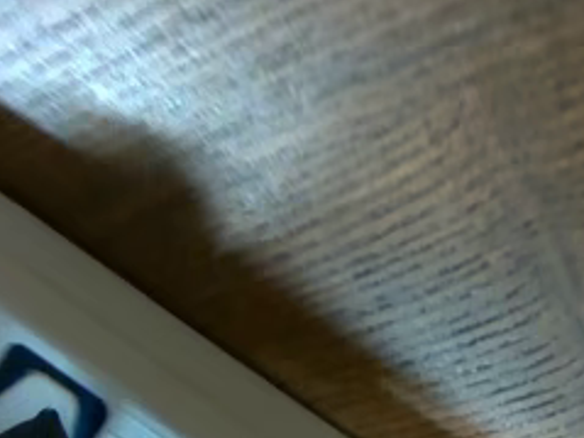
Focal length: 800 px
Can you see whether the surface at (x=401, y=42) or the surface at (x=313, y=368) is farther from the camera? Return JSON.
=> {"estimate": "surface at (x=313, y=368)"}
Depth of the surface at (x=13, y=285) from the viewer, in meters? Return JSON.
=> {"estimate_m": 0.11}
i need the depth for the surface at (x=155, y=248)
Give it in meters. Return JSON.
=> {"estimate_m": 0.12}
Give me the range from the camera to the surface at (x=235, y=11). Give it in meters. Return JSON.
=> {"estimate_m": 0.10}
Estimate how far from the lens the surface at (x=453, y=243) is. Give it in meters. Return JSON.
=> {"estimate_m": 0.10}
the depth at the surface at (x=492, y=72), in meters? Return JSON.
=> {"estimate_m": 0.09}
